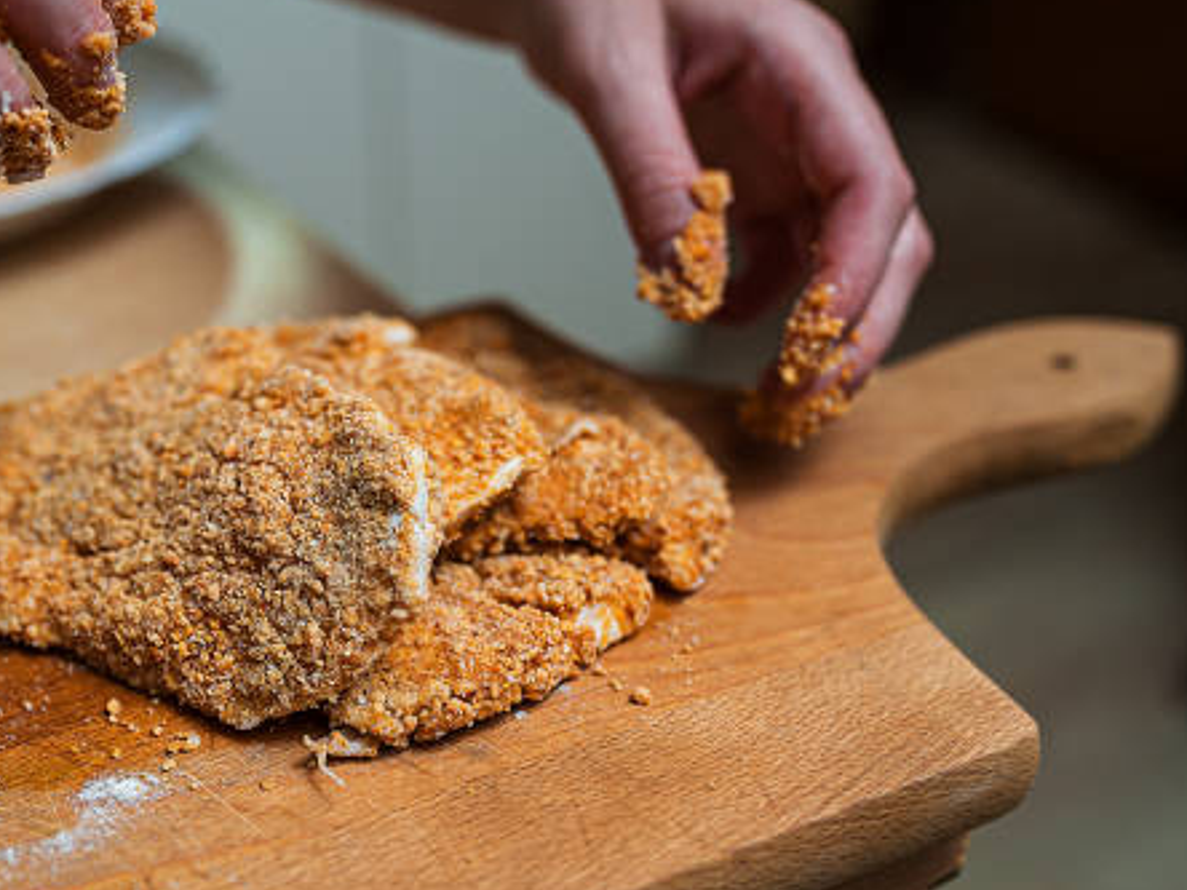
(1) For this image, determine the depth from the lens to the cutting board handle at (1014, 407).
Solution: The depth is 529 millimetres.
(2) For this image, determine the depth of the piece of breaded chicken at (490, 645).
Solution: The depth is 427 millimetres.
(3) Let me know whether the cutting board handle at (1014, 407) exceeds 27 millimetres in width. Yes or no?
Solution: Yes
